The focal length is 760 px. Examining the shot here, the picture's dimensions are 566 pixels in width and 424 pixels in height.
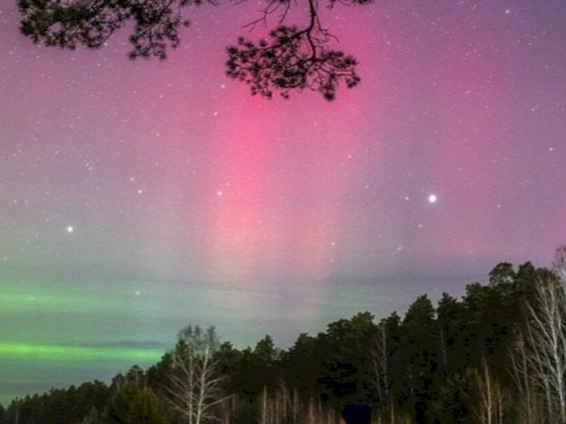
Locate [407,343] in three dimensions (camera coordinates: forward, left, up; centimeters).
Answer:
(6942, -1126, -1197)

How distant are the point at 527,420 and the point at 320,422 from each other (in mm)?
25351

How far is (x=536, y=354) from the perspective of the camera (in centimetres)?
3264

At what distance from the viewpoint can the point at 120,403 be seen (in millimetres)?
37625

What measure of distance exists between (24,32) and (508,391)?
32.0 metres

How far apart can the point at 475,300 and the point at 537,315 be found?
14.4 meters

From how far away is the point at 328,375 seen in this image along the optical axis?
75724mm

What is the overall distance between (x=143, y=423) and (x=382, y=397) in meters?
31.6

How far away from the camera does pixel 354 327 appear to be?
259ft

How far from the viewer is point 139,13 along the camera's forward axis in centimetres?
946

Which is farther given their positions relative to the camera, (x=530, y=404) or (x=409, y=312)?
(x=409, y=312)

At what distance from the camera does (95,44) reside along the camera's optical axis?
941 centimetres

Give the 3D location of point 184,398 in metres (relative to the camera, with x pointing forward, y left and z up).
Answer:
(50.02, 6.46, -12.31)

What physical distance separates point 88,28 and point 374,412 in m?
51.3

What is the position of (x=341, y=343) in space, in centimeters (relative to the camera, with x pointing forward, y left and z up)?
(7877, -605, -1355)

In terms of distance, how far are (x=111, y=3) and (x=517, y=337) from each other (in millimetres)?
44139

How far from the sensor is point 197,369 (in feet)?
179

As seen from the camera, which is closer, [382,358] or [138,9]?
[138,9]

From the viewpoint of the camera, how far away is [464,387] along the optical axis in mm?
33398

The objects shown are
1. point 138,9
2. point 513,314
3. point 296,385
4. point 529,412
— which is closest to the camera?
point 138,9

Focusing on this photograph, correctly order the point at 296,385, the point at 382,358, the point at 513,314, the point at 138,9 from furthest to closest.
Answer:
1. the point at 296,385
2. the point at 382,358
3. the point at 513,314
4. the point at 138,9

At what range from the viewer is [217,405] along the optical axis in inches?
2608
